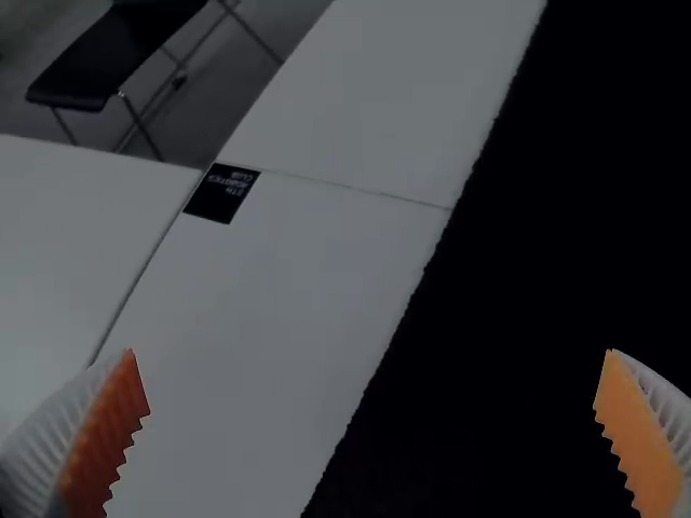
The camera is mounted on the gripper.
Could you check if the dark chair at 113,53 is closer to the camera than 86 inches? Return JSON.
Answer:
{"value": true}
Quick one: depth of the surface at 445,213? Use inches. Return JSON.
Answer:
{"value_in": 14.5}
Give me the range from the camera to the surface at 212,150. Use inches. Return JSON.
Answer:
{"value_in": 60.6}
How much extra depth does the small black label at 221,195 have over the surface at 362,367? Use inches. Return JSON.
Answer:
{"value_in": 3.7}
